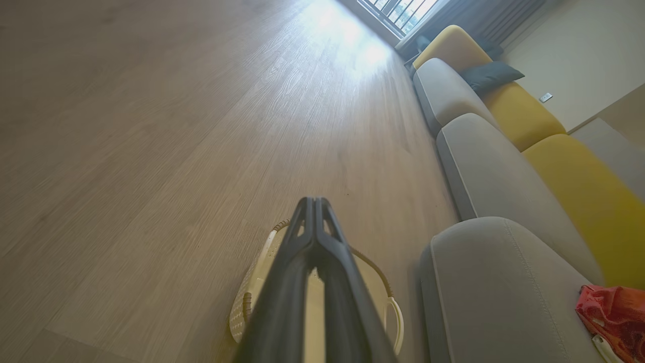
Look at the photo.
- How far apart, point to point, are point (392, 107) and the seat at pixel (499, 297) (m)?
= 1.462
- Work out how far the seat at pixel (499, 297) is from the camera's viewpoint. Measure in m.
= 0.546
- Which is farther out, point (94, 154) or point (332, 59)?
= point (332, 59)
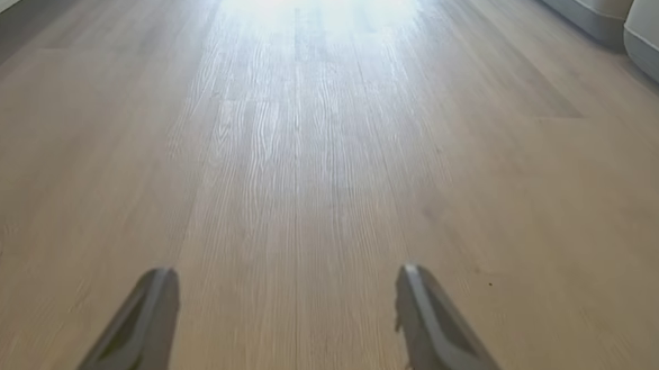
- How far apart, point to point, are point (357, 336) and point (30, 47) (m)?
= 1.389
- Work out how far point (71, 50) is from the camera's viewpoint. Measure in m.
= 1.598
- Which is farther out, point (285, 321) or point (298, 253)?
= point (298, 253)
